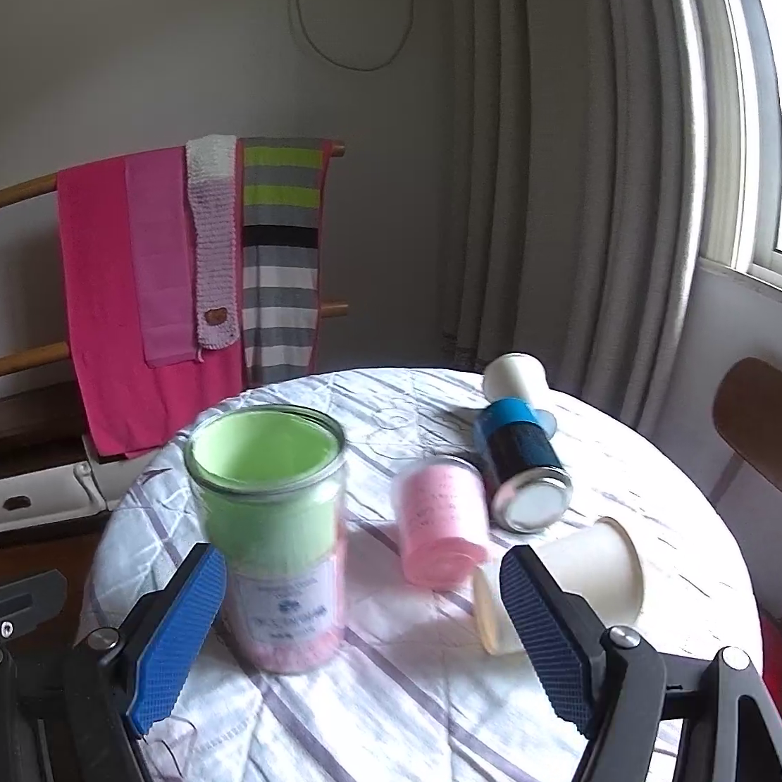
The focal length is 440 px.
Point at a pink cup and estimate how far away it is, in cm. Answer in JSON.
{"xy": [439, 520], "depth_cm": 25.1}
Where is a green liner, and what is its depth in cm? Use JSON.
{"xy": [274, 542], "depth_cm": 15.8}
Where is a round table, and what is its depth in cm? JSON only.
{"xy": [425, 753], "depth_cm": 16.8}
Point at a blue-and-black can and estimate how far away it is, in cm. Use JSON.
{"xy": [520, 461], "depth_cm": 29.7}
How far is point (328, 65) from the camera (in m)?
1.02
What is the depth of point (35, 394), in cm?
118.7
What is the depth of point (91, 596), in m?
0.24
